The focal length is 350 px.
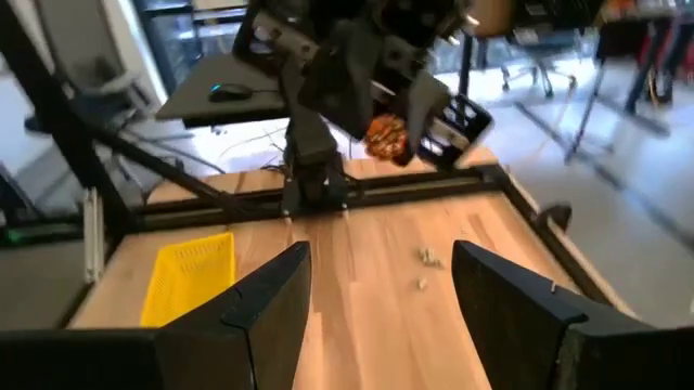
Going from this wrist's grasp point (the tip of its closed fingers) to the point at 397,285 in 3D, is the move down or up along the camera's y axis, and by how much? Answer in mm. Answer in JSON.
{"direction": "down", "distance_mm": 116}

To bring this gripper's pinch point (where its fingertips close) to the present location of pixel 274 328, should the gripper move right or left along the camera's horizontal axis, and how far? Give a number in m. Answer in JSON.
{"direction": "left", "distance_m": 0.027}

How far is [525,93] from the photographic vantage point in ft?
10.454

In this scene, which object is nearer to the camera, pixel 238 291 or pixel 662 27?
pixel 238 291

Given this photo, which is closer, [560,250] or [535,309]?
[535,309]

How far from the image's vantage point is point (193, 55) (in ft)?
10.724

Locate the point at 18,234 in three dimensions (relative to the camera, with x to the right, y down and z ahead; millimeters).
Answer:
(-620, 74, 642)

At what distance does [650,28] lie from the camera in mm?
2396

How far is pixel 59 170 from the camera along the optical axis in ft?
8.532

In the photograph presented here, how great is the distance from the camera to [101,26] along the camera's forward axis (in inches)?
78.07

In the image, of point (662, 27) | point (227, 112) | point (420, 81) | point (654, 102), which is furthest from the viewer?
point (654, 102)

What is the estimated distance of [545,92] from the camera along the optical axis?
3.161m

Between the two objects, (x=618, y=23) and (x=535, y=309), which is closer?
(x=535, y=309)

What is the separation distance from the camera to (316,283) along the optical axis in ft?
1.736

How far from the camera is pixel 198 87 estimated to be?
109.1 cm

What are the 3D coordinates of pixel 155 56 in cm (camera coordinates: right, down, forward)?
(-184.3, -128.1, 322.9)

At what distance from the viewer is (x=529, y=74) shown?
3335 mm

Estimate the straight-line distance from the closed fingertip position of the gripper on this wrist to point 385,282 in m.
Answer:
0.430

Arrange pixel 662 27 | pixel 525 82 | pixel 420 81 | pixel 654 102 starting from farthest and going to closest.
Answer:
pixel 525 82, pixel 654 102, pixel 662 27, pixel 420 81

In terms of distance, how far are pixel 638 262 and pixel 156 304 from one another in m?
1.918

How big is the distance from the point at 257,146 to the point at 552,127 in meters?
2.227

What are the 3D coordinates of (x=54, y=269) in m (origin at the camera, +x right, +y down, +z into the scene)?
(-0.504, 0.126, 0.584)

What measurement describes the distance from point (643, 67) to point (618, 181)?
1.161 m

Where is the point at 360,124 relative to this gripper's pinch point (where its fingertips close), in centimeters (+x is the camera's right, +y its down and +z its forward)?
(-0.7, -5.7, 8.1)

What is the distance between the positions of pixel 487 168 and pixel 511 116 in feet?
7.926

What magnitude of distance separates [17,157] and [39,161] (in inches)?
7.61

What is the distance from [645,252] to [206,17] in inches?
126.39
